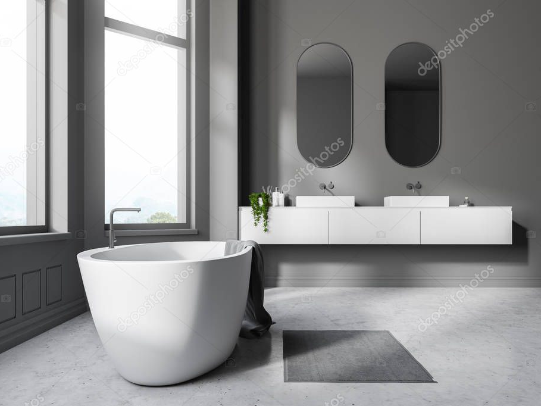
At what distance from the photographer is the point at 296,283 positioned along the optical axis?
3.80 meters

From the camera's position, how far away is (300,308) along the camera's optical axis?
299 cm

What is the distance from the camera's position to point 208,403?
1475mm

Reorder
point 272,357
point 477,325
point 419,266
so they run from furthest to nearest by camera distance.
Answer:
point 419,266
point 477,325
point 272,357

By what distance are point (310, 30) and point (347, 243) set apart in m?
2.20

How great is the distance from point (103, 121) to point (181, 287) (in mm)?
2041

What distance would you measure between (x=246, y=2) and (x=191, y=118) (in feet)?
4.59

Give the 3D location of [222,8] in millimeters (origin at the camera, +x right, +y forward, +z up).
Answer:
(-456, 3608, 1869)

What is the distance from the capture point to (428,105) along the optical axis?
12.4 feet

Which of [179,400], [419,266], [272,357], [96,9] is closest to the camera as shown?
[179,400]

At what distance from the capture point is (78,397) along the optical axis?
155cm

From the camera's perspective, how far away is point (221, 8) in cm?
361

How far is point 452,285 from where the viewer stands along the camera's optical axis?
12.3ft

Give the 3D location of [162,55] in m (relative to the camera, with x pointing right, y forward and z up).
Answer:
(-0.98, 3.43, 1.34)

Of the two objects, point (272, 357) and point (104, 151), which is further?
point (104, 151)

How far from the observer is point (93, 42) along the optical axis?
116 inches

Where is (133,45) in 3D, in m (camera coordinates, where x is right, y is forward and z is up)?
(-1.19, 3.27, 1.36)

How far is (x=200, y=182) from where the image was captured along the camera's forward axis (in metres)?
3.56

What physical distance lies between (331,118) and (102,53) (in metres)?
2.15

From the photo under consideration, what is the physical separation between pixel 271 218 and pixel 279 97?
1302mm

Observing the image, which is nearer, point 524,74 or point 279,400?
point 279,400

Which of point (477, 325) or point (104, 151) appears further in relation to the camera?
point (104, 151)

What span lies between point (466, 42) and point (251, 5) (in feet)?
7.34
